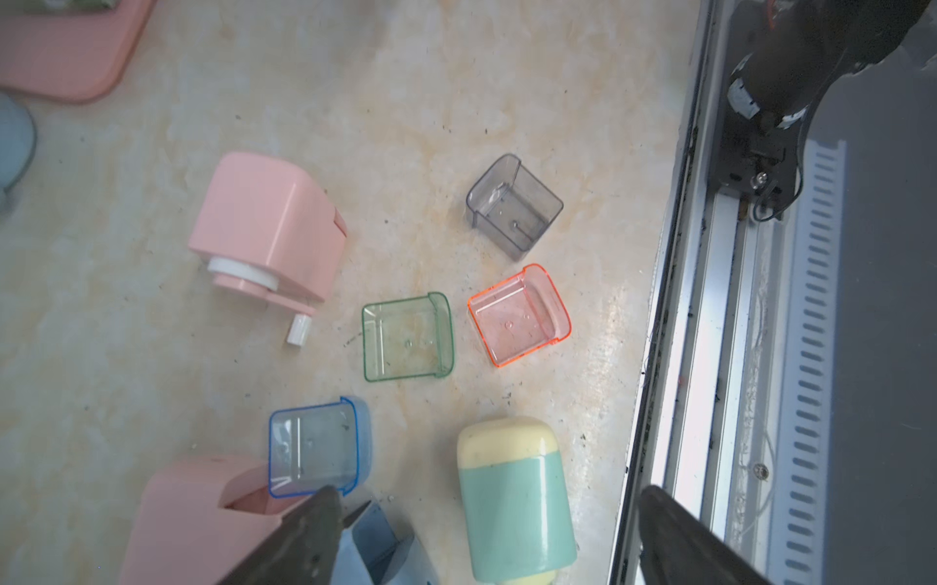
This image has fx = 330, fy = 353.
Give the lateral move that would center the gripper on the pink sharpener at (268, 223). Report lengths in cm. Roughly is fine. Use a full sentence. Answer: The side offset from the fingertips to the pink sharpener at (268, 223) works out to 12 cm to the left.
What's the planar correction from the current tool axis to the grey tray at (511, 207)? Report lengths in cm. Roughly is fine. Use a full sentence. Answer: The sideways and vertical offset from the gripper's axis to the grey tray at (511, 207) is 3 cm to the right and 4 cm up.
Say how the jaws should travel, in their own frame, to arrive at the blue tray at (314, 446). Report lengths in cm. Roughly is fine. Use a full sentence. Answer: The TCP reaches the blue tray at (314, 446) after a tool-frame translation of 11 cm to the left, 9 cm down and 10 cm forward.
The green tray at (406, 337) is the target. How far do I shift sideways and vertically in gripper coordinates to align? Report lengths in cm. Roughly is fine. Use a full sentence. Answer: The alignment correction needed for the green tray at (406, 337) in the gripper's frame is 5 cm to the left and 4 cm down.
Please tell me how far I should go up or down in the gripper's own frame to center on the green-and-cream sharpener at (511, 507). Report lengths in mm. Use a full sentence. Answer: The up/down move of the end effector in its own frame that lines it up with the green-and-cream sharpener at (511, 507) is 62 mm down.
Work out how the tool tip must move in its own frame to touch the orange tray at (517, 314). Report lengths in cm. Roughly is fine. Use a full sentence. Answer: In gripper coordinates, the offset from the fingertips to the orange tray at (517, 314) is 3 cm to the right, 3 cm down and 16 cm forward.
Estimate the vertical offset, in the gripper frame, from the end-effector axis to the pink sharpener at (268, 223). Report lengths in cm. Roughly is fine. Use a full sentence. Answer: For the arm to point straight at the pink sharpener at (268, 223), its up/down shift in the end effector's frame is 5 cm up.
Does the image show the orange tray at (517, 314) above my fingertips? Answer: Yes.
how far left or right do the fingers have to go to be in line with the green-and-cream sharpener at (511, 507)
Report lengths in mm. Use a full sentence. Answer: Centering the tool tip on the green-and-cream sharpener at (511, 507) calls for a sideways translation of 15 mm to the right.
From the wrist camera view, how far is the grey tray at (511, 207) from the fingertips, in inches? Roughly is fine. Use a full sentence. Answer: Measured at the fingertips, my distance to the grey tray at (511, 207) is 8 in.
